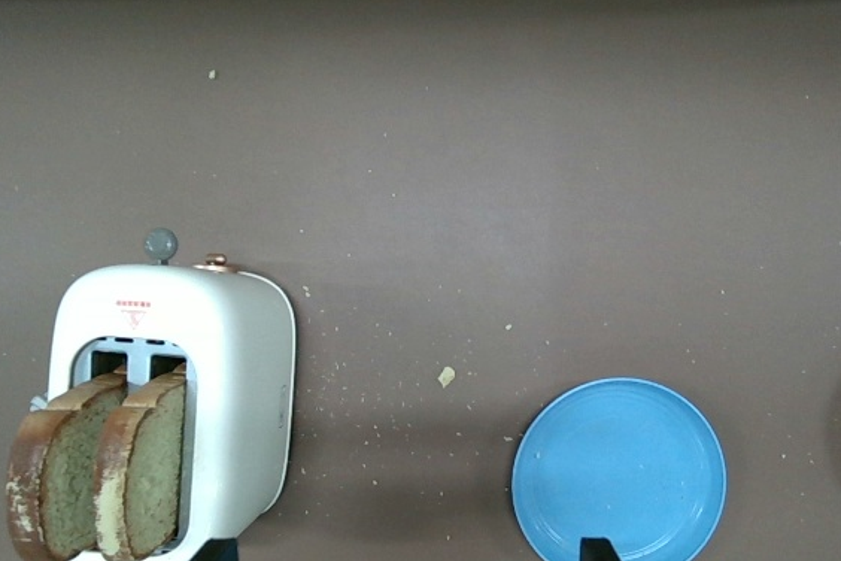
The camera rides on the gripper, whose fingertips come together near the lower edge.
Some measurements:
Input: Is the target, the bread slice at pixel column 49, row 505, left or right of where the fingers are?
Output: left
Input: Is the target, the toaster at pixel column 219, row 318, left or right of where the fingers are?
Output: left
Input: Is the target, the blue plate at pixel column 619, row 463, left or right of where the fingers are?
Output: right
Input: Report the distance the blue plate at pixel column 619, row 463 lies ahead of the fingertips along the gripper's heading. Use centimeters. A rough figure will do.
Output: 38 centimeters
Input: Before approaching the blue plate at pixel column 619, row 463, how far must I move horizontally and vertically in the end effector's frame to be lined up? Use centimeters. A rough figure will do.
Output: right by 17 centimeters, down by 10 centimeters
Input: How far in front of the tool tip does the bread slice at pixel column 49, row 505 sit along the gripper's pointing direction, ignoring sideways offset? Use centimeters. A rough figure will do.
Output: 16 centimeters
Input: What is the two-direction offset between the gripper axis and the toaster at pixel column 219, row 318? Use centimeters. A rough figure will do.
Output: left by 15 centimeters, up by 5 centimeters
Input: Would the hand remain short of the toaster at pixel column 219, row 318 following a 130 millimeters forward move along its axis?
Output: yep
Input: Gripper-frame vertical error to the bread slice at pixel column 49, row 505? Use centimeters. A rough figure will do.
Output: down by 5 centimeters
